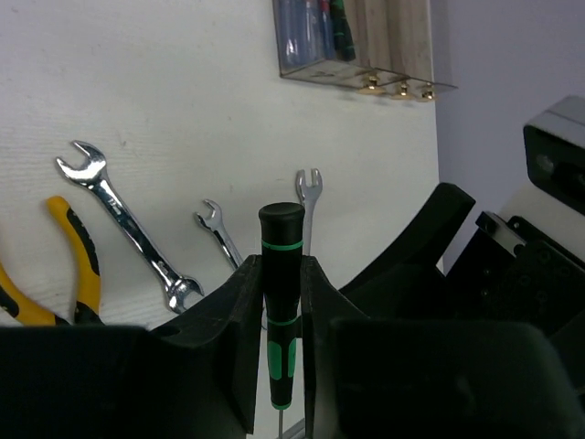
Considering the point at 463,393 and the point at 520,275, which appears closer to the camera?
the point at 463,393

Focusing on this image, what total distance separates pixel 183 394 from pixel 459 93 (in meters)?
0.75

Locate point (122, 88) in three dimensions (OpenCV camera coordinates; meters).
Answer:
(-0.124, -0.099, 0.256)

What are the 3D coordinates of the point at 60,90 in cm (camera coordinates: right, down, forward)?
(-15.2, -8.7, 22.9)

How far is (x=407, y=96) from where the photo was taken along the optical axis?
52.3cm

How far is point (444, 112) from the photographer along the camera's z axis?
0.69 metres

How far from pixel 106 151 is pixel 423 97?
1.548ft

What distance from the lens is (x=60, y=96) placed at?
9.02 inches

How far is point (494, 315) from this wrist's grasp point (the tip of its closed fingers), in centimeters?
11.5

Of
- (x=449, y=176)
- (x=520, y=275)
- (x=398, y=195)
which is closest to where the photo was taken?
(x=520, y=275)

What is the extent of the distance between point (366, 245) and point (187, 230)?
258mm

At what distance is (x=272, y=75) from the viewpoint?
0.36 m

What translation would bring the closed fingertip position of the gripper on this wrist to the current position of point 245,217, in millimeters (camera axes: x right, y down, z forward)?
(-40, -23, 184)

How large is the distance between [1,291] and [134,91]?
157 millimetres

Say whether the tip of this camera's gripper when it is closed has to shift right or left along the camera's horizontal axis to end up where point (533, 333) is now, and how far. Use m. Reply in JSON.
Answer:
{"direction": "right", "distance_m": 0.029}

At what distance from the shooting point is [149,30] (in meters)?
0.27

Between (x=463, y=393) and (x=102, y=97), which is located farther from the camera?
(x=102, y=97)

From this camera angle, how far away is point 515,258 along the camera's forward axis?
0.18 meters

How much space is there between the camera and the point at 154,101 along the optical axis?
273 mm

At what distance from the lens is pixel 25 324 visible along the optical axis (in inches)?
8.24

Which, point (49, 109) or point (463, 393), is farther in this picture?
point (49, 109)

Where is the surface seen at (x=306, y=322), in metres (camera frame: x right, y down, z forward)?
(0.003, 0.023, 0.083)

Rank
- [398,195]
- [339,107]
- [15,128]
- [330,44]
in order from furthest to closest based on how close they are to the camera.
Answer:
[398,195] > [339,107] > [330,44] > [15,128]

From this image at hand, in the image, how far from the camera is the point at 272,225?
0.13 m

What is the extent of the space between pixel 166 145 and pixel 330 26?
0.800 feet

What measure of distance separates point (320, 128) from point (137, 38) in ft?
0.68

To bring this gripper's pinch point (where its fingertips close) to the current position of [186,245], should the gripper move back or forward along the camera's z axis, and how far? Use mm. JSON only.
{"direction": "forward", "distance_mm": 142}
